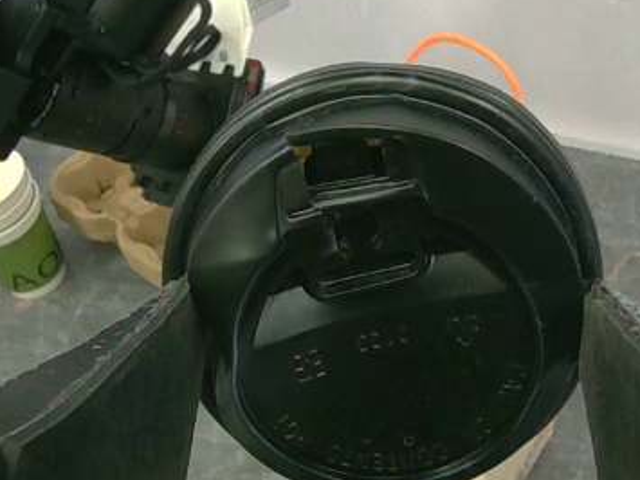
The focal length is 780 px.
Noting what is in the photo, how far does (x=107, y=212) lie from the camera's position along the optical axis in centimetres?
78.5

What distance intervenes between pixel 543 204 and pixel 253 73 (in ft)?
1.167

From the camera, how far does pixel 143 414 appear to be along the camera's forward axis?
11.2 centimetres

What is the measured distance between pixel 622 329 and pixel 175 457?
0.239 feet

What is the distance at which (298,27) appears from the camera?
3.033ft

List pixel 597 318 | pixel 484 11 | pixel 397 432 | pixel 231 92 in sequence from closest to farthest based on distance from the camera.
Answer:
pixel 597 318
pixel 397 432
pixel 231 92
pixel 484 11

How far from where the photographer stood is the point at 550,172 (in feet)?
0.469

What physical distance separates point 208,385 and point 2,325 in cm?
71.8

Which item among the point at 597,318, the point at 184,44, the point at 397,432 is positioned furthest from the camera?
the point at 184,44

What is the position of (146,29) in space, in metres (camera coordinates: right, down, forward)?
(-0.083, -0.102, 0.385)

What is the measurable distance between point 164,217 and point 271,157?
2.203 ft

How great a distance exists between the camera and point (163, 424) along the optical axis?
120 millimetres

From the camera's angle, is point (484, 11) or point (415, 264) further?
point (484, 11)

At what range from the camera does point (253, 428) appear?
15.1 centimetres

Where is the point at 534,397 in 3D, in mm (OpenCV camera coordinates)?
(41, 30, 148)

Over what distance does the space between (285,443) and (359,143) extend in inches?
2.34

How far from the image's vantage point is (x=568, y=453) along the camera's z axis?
639 mm

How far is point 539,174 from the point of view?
5.61 inches

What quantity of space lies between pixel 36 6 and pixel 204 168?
26.3cm

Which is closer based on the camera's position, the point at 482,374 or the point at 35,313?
the point at 482,374

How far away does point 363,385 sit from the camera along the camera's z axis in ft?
0.483

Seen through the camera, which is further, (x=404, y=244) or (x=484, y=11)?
(x=484, y=11)

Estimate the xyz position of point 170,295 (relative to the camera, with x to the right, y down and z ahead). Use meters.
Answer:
(-0.025, 0.009, 0.134)
